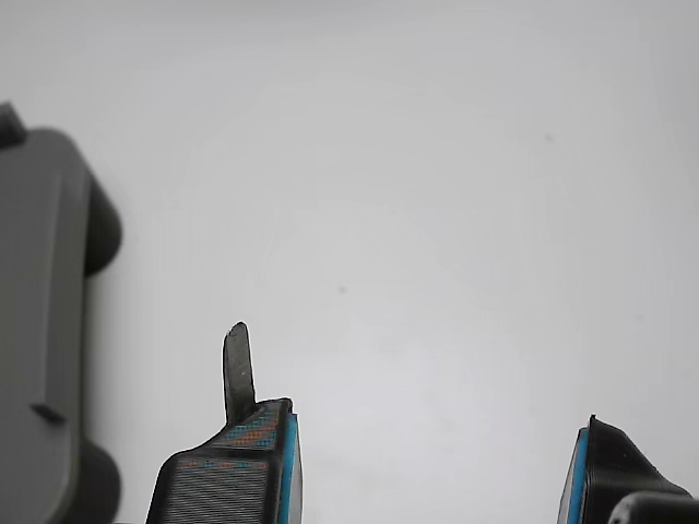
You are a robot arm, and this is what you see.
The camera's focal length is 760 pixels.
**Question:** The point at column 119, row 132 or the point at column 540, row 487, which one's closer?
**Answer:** Closer: the point at column 540, row 487

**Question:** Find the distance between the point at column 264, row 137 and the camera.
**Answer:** That's 33.7 centimetres.

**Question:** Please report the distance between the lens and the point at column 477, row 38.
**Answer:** 35.6 centimetres.

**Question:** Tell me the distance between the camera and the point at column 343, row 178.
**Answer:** Roughly 32.6 centimetres from the viewpoint.

